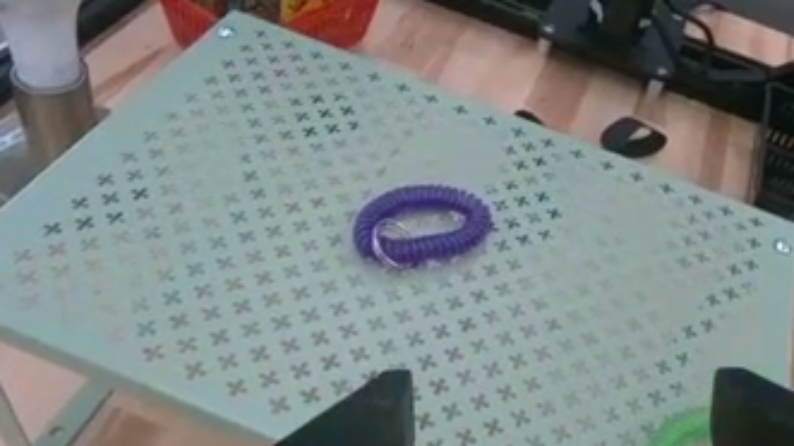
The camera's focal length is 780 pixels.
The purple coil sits 9 in from the gripper's fingertips.
